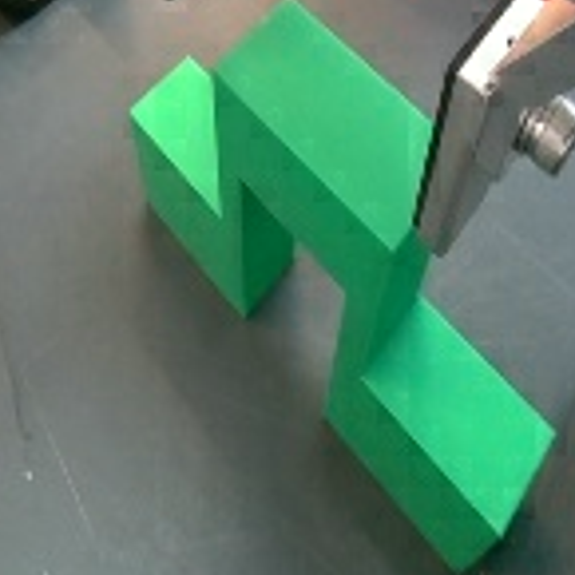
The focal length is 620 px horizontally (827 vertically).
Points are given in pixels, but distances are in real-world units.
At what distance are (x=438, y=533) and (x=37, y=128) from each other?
0.687ft

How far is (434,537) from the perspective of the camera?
0.211 metres

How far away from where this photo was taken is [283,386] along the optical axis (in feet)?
0.776

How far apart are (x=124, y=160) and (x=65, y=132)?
31 mm

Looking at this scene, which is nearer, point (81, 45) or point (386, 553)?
point (386, 553)

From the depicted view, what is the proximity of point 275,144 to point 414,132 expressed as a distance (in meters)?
0.035

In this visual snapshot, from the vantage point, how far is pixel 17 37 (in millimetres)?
294

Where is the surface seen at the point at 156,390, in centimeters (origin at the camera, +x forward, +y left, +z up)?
(23.4, 4.9, -2.9)

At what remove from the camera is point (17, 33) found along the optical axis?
29.5cm

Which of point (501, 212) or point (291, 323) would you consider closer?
point (291, 323)

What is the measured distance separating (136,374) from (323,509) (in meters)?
0.078

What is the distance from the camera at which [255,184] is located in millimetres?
176

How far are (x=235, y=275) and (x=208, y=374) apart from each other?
0.104ft

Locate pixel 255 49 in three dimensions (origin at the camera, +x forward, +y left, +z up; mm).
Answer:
(163, 9, 48)

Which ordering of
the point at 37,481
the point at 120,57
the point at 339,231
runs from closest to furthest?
the point at 339,231 < the point at 37,481 < the point at 120,57

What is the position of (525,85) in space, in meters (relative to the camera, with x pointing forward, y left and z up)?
(0.101, -0.039, 0.025)

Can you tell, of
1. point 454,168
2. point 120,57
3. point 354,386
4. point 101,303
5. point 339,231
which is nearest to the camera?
point 454,168

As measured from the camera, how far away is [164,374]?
0.776 feet

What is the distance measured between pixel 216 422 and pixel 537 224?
14.9 centimetres

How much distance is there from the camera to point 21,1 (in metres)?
0.291

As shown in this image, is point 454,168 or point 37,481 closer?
point 454,168

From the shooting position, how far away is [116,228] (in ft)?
0.847

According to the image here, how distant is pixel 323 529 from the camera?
21.9cm
